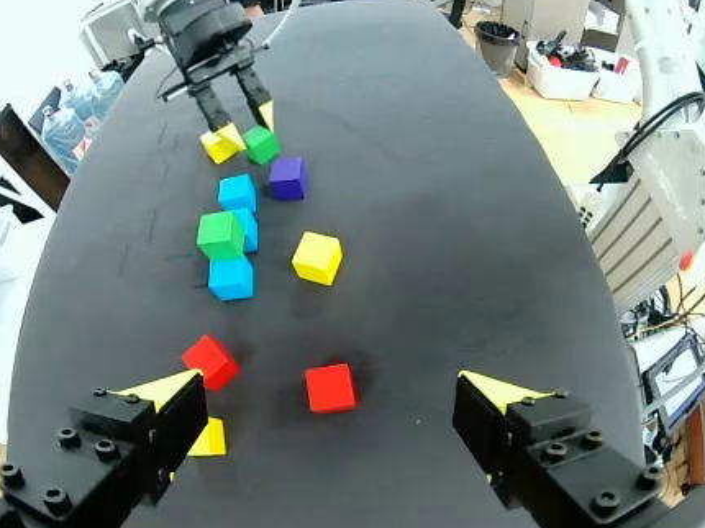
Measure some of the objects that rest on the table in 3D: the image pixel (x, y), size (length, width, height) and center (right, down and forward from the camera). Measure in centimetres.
1. purple cube: [287, 181], [3.4, 3.3, 3.0], [-6.2, -8.4, 33.7] cm

